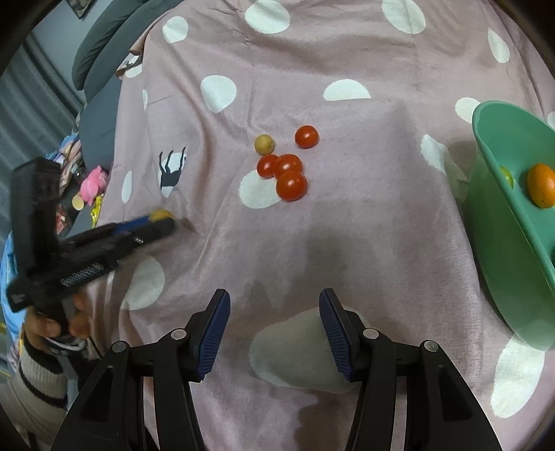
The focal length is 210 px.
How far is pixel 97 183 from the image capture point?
0.509 m

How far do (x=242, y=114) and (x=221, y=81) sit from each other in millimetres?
76

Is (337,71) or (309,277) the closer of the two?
(309,277)

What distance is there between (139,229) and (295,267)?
13.1 centimetres

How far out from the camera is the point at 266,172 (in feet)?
0.745

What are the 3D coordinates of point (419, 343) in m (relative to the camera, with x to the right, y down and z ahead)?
(0.075, 0.055, 0.082)

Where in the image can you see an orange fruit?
[541,185]

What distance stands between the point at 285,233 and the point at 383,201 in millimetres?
89

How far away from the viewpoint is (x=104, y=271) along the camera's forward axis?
10.3 centimetres

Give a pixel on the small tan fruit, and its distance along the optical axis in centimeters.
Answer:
[263,143], 25.3 centimeters

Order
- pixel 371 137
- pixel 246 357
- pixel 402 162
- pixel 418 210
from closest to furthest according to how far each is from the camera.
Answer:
1. pixel 246 357
2. pixel 418 210
3. pixel 402 162
4. pixel 371 137

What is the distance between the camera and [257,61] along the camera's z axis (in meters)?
0.252

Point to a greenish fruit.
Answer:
[507, 177]

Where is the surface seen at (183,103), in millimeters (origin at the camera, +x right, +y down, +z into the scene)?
(-148, -213, 268)

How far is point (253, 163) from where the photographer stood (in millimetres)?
262

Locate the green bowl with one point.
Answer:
[499, 214]

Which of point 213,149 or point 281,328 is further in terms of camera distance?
point 213,149

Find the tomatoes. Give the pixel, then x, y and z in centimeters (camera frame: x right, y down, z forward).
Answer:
(286, 169), at (1.0, -6.7, 20.4)

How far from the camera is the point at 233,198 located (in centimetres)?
23.8

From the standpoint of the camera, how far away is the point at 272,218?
0.202m

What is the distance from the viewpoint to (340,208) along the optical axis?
0.176 meters

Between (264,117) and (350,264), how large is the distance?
23.1 centimetres
